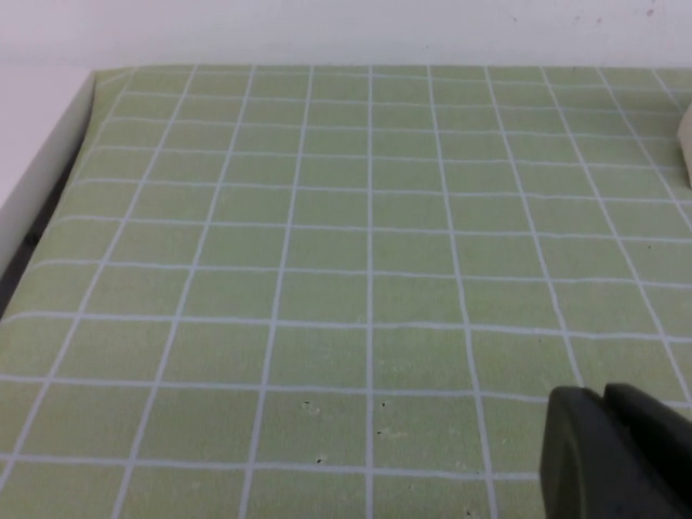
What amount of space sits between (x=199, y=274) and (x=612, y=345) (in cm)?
21.9

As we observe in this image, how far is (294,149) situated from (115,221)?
134 millimetres

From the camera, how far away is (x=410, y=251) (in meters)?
0.38

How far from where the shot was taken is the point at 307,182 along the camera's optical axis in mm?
432

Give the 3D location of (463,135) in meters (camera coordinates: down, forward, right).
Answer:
(-0.097, 0.479, 0.089)

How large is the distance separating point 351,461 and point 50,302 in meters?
0.18

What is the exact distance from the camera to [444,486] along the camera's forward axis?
0.27 meters

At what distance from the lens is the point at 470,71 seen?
56.2cm

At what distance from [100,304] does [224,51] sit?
316mm

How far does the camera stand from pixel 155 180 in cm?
43.2

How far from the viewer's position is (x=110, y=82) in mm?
540

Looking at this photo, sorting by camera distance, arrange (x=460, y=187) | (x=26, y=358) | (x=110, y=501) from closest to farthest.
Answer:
(x=110, y=501), (x=26, y=358), (x=460, y=187)

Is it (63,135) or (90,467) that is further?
(63,135)

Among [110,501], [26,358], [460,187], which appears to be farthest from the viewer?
[460,187]

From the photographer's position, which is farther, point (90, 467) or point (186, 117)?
point (186, 117)

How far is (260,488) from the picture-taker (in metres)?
0.27

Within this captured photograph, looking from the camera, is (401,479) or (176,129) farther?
(176,129)

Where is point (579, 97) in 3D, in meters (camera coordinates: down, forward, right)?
(-0.137, 0.527, 0.190)

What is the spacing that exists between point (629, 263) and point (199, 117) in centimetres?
31.8

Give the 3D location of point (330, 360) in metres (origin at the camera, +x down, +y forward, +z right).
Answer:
(0.045, 0.315, -0.006)

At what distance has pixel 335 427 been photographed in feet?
0.94

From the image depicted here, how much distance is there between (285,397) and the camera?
0.30 m

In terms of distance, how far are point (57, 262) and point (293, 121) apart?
0.20 m
